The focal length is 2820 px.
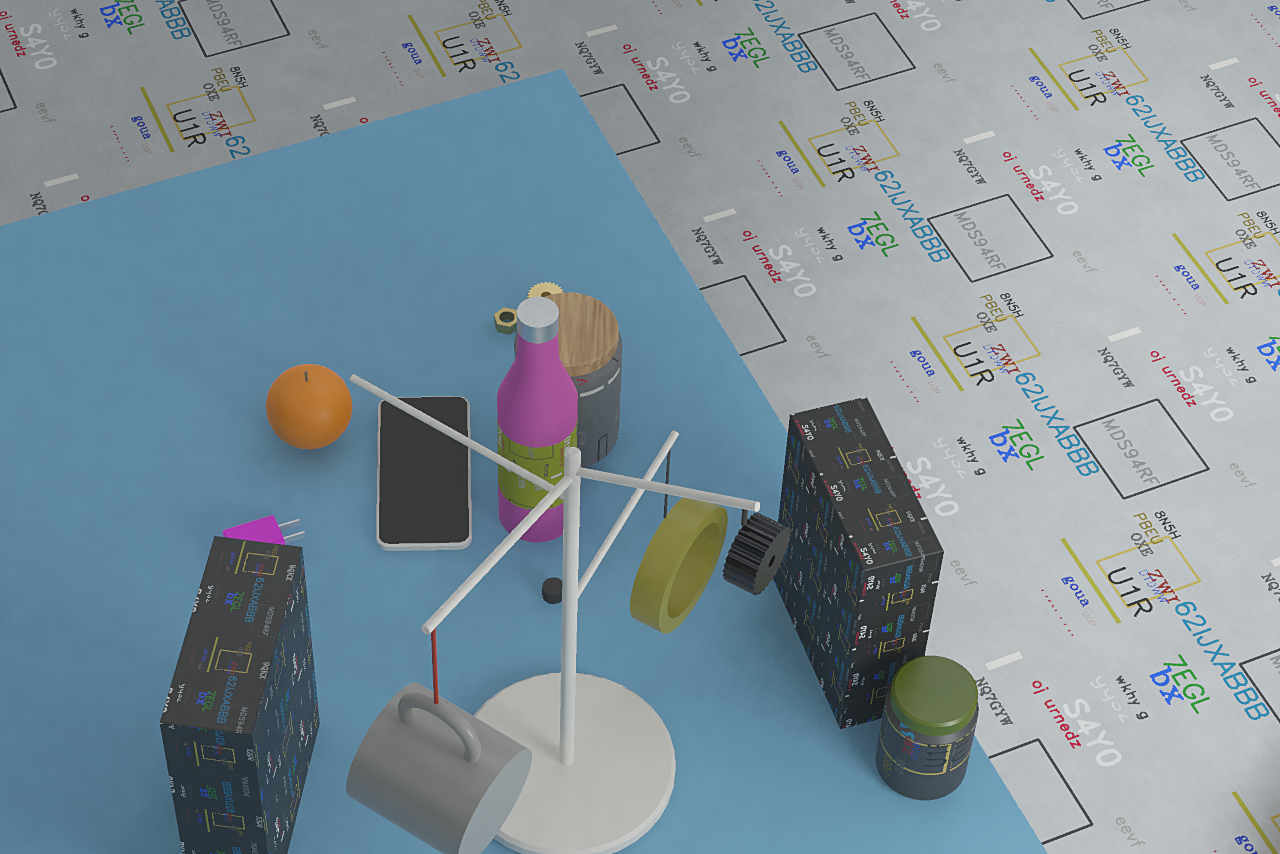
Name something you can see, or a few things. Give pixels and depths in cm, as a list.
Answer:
- gear [756, 553]: 171.7 cm
- phone [423, 477]: 220.9 cm

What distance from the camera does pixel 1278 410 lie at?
3.449 meters

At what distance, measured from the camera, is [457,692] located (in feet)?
6.855

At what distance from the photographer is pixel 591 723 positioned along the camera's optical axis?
2.059 m

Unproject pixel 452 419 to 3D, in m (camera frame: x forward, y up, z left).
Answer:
(2.248, 0.006, 0.149)

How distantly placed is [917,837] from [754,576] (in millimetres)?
386

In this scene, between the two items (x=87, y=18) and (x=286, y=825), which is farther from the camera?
(x=87, y=18)

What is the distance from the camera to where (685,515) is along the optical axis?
6.569 ft

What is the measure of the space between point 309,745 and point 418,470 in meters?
0.274

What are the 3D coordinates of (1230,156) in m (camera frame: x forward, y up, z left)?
(3.734, 0.358, -0.781)

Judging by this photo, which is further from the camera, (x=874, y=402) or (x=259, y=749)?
(x=874, y=402)

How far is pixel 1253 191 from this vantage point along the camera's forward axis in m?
3.693

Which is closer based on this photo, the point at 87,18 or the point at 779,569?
the point at 779,569

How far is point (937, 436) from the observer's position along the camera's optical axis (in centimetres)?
340.6

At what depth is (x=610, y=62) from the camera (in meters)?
3.814

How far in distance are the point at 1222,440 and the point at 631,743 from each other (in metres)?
1.556

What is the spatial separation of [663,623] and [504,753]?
0.907ft

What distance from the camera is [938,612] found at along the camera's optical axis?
3.236 meters
